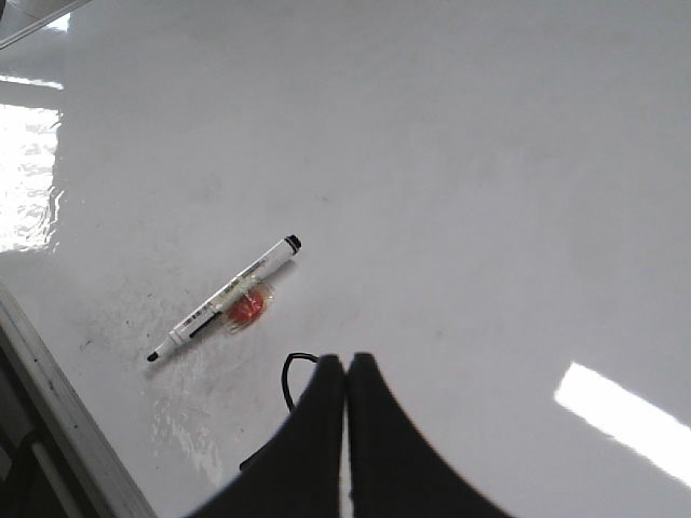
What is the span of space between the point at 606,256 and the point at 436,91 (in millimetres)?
241

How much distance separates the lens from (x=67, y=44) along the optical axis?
748 mm

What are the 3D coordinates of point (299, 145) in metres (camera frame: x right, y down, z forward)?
(-0.049, -0.101, 0.519)

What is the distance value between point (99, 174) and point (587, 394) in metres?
0.492

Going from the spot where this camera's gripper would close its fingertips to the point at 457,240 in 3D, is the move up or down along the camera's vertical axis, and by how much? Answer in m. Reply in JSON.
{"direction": "up", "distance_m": 0.038}

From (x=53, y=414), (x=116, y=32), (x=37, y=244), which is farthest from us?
(x=116, y=32)

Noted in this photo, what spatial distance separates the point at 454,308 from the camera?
1.231 ft

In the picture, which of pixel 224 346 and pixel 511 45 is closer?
pixel 224 346

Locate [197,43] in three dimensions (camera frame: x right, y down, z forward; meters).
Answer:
(-0.193, -0.258, 0.673)

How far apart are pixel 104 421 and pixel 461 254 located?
28.5 cm

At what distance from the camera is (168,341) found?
1.327 feet

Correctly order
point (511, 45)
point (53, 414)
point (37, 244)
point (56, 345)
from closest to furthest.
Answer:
1. point (53, 414)
2. point (56, 345)
3. point (37, 244)
4. point (511, 45)

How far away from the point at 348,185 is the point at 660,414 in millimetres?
288

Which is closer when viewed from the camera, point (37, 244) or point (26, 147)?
point (37, 244)

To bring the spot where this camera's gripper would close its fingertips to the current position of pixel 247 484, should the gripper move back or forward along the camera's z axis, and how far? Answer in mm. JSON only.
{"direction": "back", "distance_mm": 48}

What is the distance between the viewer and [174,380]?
387 millimetres

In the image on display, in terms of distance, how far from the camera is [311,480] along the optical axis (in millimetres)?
70

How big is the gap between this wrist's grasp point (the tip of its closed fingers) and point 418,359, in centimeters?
24.8

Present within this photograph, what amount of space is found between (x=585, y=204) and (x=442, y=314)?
5.63 inches

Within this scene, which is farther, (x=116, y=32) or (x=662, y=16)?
(x=116, y=32)

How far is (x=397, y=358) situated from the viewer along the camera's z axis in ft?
1.183

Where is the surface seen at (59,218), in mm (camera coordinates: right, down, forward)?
(-284, -29, 523)

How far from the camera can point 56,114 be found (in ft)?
2.102

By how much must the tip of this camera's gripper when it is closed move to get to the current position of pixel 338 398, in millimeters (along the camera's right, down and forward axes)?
(-3, -5, -24)

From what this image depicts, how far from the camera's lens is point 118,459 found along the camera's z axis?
355 mm

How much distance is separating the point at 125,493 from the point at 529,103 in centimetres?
44.7

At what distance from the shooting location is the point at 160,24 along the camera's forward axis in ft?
2.384
